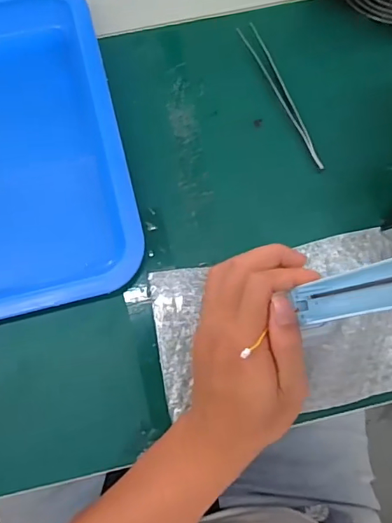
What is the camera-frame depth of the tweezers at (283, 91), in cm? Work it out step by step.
Opposite edges: (241, 27), (324, 170)
True size across the view ≈ 14.2 cm
Apparent size = √((324 - 241)² + (170 - 27)²) = 165 px
Focal length ≈ 470 px
Distance from the camera = focal length × true size / apparent size = 470 × 14.2 / 165 = 40.4 cm
